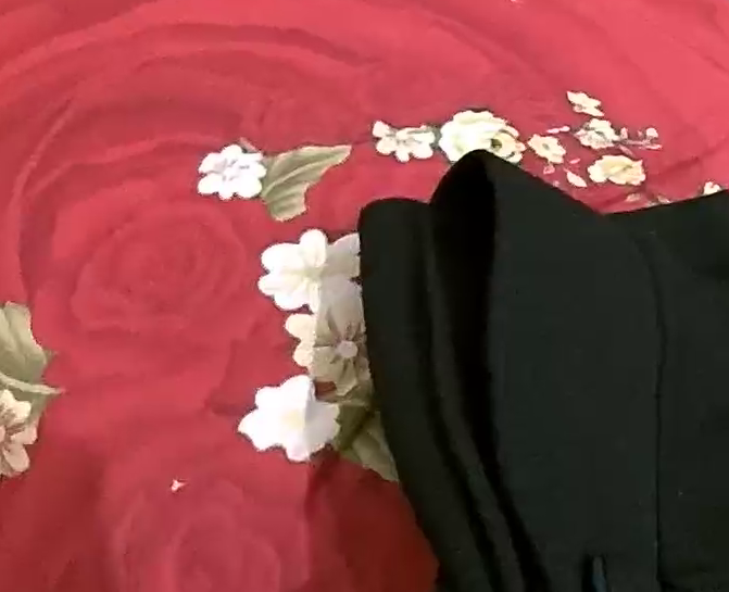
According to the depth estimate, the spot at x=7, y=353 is 16.2 centimetres from the camera.
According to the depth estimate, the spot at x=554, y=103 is 24.6 centimetres from the camera.
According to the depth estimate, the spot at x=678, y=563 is 12.1 centimetres from the camera.
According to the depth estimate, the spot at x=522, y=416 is 12.0 centimetres from the camera.
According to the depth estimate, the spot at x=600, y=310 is 13.9 centimetres from the camera.
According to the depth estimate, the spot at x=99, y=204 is 19.1 centimetres from the camera.
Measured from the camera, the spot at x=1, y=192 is 19.0 centimetres away.
